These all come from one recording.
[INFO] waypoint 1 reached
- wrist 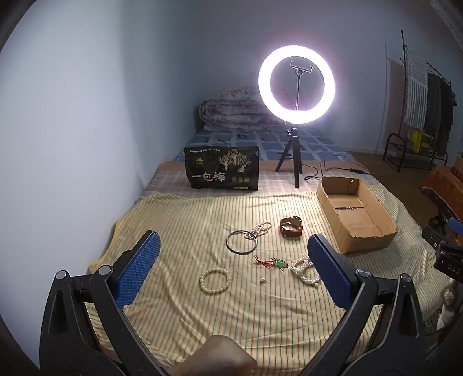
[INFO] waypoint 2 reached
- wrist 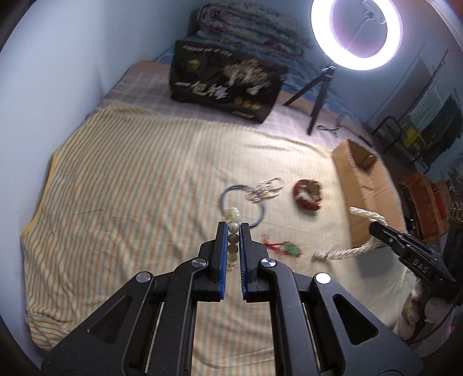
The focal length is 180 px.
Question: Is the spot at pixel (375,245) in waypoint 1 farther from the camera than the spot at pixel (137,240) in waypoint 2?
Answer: yes

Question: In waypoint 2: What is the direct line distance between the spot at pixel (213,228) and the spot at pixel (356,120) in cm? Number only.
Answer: 91.4

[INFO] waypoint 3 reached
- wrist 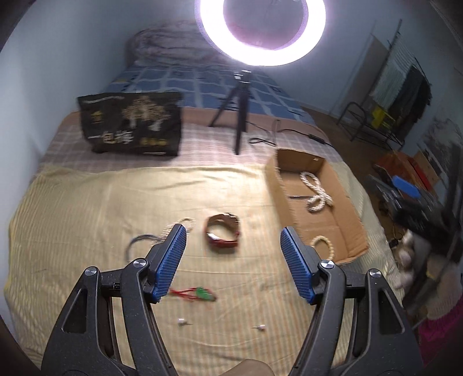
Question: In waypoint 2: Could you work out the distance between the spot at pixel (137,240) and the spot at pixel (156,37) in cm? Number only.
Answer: 69.2

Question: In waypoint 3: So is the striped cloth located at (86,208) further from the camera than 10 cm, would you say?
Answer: yes

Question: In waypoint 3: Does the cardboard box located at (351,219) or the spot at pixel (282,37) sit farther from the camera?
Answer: cardboard box located at (351,219)

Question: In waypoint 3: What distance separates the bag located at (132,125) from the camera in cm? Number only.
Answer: 30.7

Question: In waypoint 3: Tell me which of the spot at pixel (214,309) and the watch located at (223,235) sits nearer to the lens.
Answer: spot at pixel (214,309)

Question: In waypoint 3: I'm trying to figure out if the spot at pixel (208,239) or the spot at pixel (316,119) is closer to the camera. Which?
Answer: spot at pixel (208,239)

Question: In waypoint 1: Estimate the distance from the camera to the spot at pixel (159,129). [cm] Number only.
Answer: 72.2

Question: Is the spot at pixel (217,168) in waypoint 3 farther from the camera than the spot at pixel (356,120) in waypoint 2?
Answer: no

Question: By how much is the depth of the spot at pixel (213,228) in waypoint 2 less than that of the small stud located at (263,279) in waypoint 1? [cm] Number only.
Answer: 6.8

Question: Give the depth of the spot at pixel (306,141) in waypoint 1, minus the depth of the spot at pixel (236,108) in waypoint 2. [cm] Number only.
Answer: 73.2

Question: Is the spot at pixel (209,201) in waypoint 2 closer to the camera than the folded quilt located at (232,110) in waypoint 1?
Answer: yes

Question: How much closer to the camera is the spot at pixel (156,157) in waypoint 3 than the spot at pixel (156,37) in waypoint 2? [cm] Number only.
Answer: 9.4

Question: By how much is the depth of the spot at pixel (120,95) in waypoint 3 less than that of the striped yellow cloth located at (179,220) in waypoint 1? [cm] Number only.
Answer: 20.2

